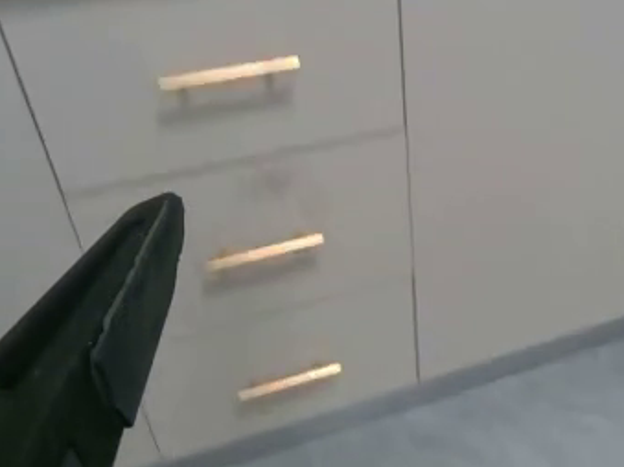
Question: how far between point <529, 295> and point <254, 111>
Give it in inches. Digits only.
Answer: 19.8

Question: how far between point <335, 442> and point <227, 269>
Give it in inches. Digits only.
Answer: 15.2

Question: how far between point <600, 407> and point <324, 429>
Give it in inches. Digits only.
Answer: 17.7

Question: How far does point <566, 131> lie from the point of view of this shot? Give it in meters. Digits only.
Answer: 0.765

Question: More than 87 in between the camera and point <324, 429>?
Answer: no

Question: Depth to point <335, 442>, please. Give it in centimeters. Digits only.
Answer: 95.8

